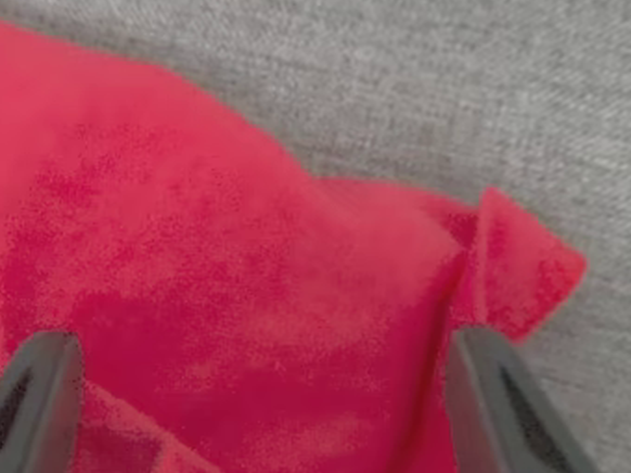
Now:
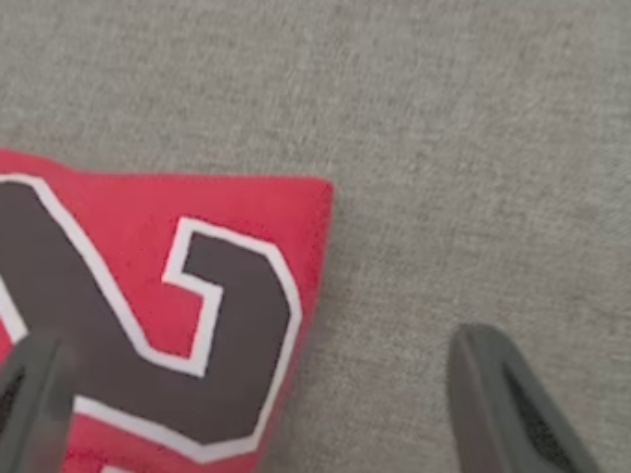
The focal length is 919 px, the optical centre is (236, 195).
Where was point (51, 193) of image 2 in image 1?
moved
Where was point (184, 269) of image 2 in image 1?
moved
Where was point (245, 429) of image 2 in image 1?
moved
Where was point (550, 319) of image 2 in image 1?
out of view
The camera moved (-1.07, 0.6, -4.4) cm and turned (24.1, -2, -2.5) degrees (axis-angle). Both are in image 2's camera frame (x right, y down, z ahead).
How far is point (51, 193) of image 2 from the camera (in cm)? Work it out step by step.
Same point in image 1: it moved, so can't triangulate
Depth by eye ≈ 16.3 cm
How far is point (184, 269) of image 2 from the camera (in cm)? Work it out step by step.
Same point in image 1: it moved, so can't triangulate
Depth by eye ≈ 15.3 cm
